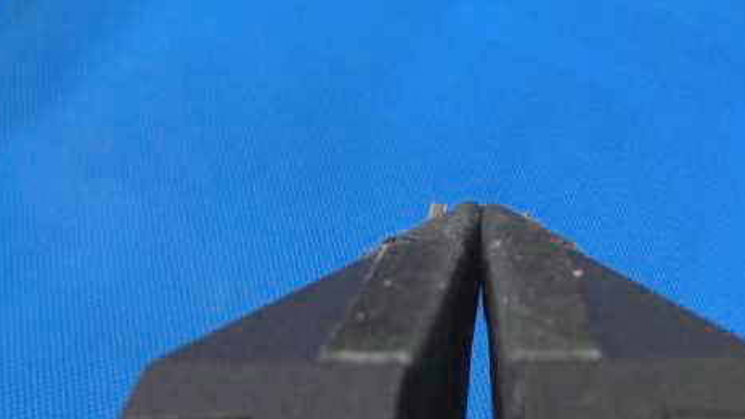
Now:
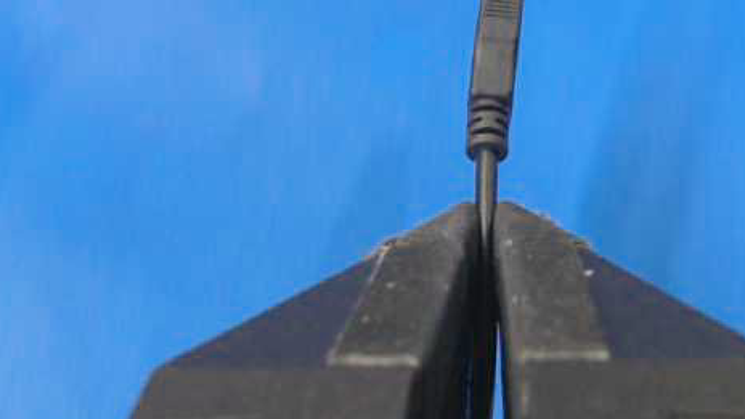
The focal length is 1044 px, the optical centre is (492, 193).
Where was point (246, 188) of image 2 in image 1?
hidden
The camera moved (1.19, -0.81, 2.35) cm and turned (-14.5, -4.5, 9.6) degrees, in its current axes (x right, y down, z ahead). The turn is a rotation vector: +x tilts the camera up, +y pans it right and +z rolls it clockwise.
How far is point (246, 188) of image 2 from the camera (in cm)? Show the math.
Same point in image 1: hidden, so can't triangulate
Depth by eye ≈ 23.2 cm
